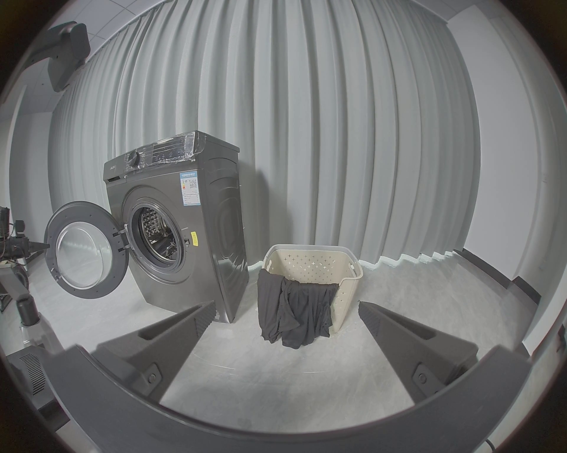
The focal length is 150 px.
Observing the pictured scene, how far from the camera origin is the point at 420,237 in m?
1.051

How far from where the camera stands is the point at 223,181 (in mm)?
605

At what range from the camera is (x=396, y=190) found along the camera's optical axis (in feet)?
3.183

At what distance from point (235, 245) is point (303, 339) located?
20.96 inches

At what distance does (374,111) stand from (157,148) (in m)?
1.246

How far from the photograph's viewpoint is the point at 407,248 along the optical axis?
1.118 m

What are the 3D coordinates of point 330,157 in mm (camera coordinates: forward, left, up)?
(894, -293, 431)

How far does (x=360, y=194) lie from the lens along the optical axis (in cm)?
95.3

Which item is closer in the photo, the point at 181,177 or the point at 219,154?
the point at 181,177

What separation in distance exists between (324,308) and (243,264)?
539mm

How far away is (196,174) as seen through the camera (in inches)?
16.80

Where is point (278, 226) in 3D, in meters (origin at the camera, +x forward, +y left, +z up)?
(1.062, 0.034, -0.006)

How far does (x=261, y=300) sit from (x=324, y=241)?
66.4cm

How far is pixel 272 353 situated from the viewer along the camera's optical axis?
533mm

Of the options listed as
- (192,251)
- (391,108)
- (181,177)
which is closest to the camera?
(181,177)

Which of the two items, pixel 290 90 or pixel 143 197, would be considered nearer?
pixel 143 197

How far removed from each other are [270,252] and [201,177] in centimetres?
41.9

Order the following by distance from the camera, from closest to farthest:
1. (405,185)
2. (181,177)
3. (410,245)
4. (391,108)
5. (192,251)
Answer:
(181,177) → (192,251) → (391,108) → (405,185) → (410,245)

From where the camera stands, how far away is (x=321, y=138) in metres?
0.886

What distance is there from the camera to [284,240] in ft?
3.705

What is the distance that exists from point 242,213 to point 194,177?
1.846 ft

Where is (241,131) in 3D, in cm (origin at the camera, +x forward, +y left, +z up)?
(83.6, 26.3, 58.3)

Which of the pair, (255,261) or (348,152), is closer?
(348,152)
